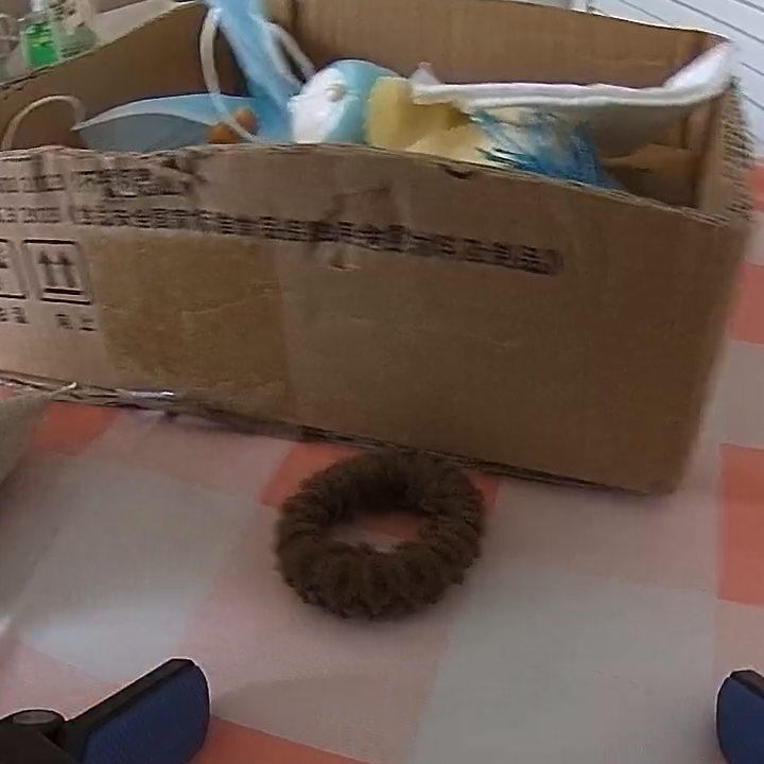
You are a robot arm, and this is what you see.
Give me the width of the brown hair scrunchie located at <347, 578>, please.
approximately 4.4 cm

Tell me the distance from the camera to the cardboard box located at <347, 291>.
approximately 16.3 cm

